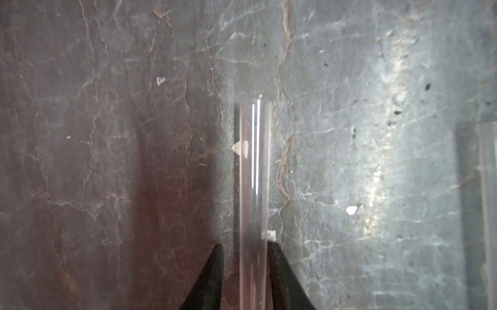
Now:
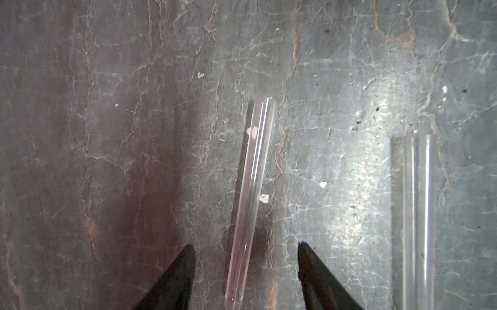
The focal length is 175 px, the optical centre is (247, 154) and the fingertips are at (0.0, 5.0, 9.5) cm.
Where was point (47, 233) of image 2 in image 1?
[30, 293]
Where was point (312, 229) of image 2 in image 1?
[342, 272]
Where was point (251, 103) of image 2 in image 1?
[234, 109]
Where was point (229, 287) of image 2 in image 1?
out of view
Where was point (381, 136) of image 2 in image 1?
[437, 129]
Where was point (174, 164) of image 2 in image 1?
[148, 203]
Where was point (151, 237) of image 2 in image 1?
[138, 292]
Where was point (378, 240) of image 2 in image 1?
[445, 281]
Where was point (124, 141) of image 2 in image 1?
[87, 180]
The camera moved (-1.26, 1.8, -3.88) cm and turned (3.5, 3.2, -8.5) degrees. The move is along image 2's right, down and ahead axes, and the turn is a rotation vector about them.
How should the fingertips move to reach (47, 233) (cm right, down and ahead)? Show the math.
In image 1: (30, 293)
Lens distortion: small
With the camera's turn undone = (30, 293) rotated by (-3.5, -3.2, 8.5) degrees = (-31, 284)
Shift in x = -31 - 47 = -78 px
Pixels from centre = -31 - 247 = -278 px
Depth = (focal length * move right - pixels from centre * move ahead) / shift = (175 * (-1.26) - (-278) * (-3.88)) / (-78) = (-220.5 - 1078.64) / (-78) = -1299.14 / (-78) = 16.7 cm
Right of the camera: about -19.2 cm
Down from the camera: about 7.1 cm
Offset = (right, down, depth) - fingertips = (-19.2, 7.1, 16.7) - (0.0, 5.0, 9.5) = (-19.2, 2.1, 7.2) cm
Is that point where the fingertips would close? no
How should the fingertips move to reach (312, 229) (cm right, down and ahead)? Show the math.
In image 1: (342, 272)
Lens distortion: small
With the camera's turn undone = (342, 272) rotated by (-3.5, -3.2, 8.5) degrees = (314, 297)
Shift in y = 297 - 229 = 68 px
Pixels from centre = 297 - 154 = 143 px
Depth = (focal length * move down - pixels from centre * move ahead) / shift = (175 * 1.8 - 143 * (-3.88)) / 68 = (315 - (-554.84)) / 68 = 869.84 / 68 = 12.8 cm
Right of the camera: about 4.8 cm
Down from the camera: about 5.2 cm
Offset = (right, down, depth) - fingertips = (4.8, 5.2, 12.8) - (0.0, 5.0, 9.5) = (4.8, 0.2, 3.3) cm
Is that point where the fingertips would close? no
